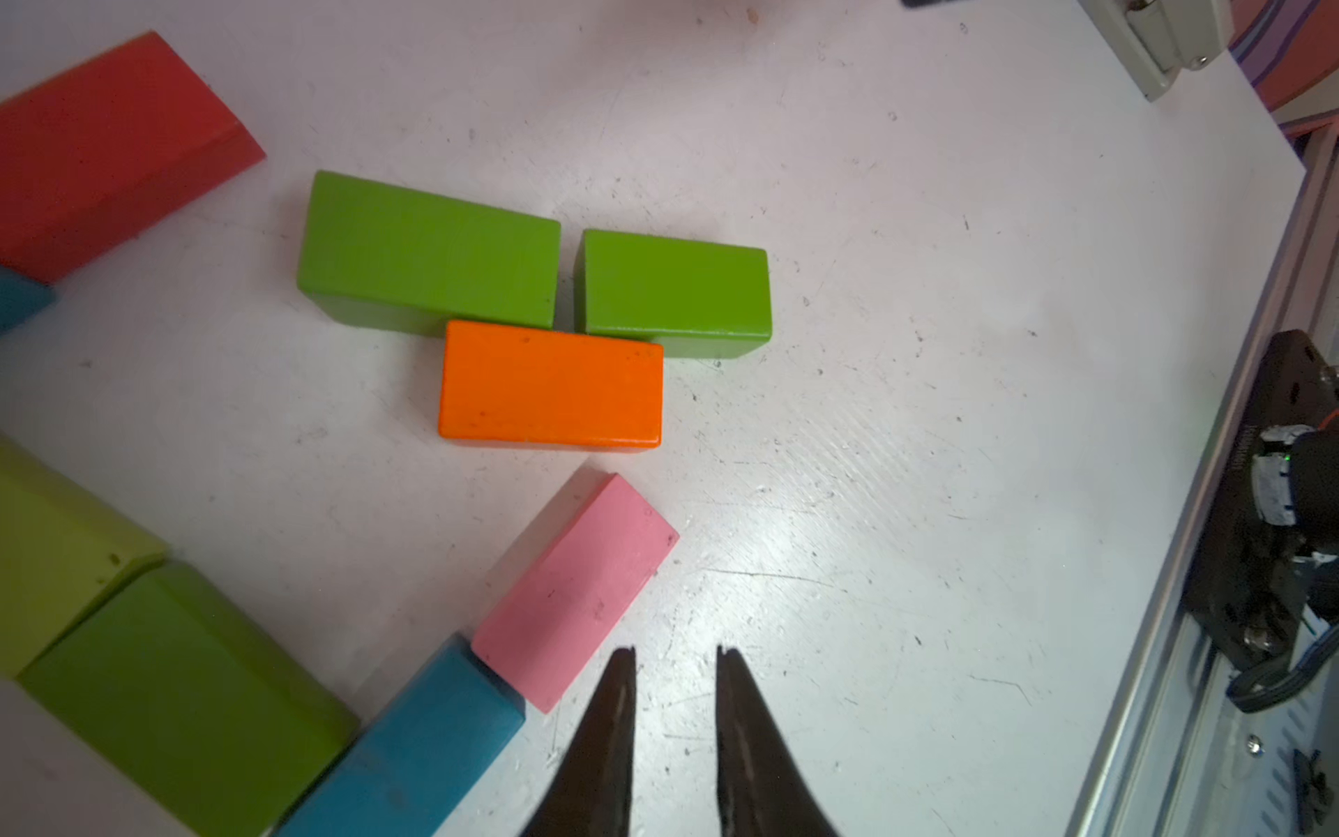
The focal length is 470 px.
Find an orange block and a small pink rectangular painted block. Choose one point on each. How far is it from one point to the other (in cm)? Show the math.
Orange block: pixel (532, 388), depth ≈ 12.6 cm
Small pink rectangular painted block: pixel (541, 635), depth ≈ 13.2 cm
Difference in the image plane ≈ 6.5 cm
Depth difference = 13.2 - 12.6 = 0.6 cm
Straight-line distance = √(difference in the image plane² + depth difference²) = √(6.5² + 0.6²) = 6.5 cm
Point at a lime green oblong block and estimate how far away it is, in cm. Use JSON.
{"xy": [411, 259], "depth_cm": 11.9}
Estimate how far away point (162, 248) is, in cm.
12.7
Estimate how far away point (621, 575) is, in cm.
14.1
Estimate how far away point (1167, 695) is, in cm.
22.9
